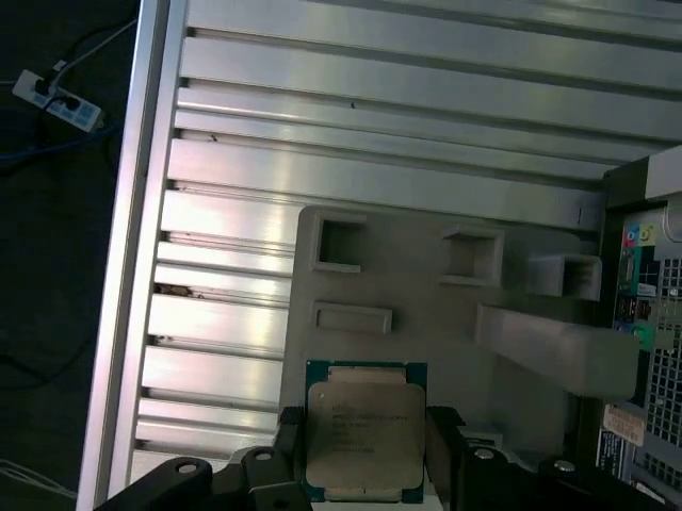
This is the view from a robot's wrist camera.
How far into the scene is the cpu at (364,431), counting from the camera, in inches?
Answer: 6.0in
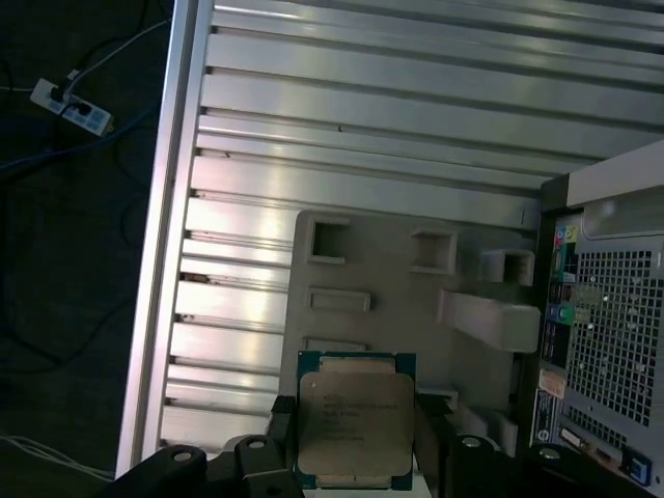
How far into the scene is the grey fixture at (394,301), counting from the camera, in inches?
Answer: 15.1in
